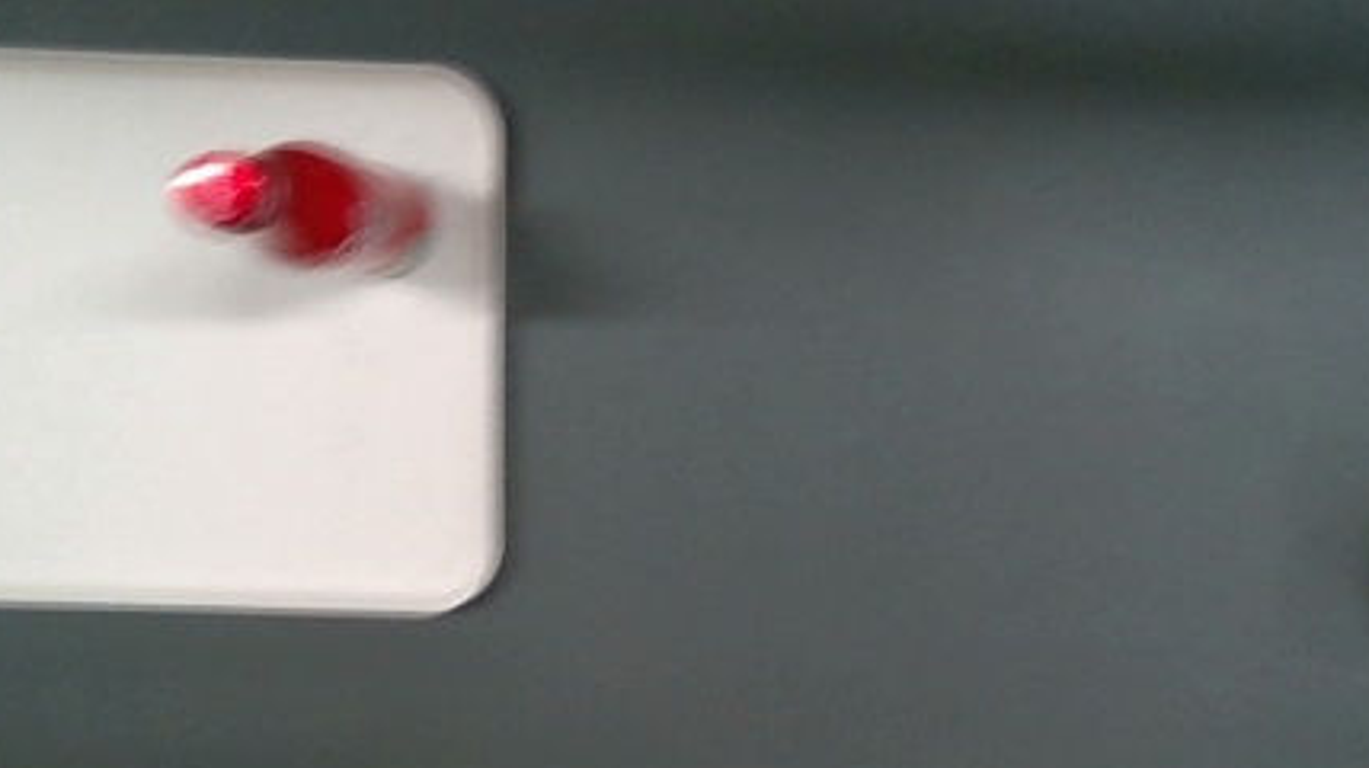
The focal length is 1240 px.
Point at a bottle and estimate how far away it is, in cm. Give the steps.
Location: (321, 209)
Opposite edges: (281, 256), (321, 145)
Size in pixels = √((321 - 281)² + (256 - 145)²) = 118 px
Real size ≈ 4.7 cm
Depth = focal length · real size / size in pixels = 1240 · 4.7 / 118 = 49.4 cm
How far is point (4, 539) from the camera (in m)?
0.608
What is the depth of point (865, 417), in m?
0.625
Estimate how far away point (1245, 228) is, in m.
0.624
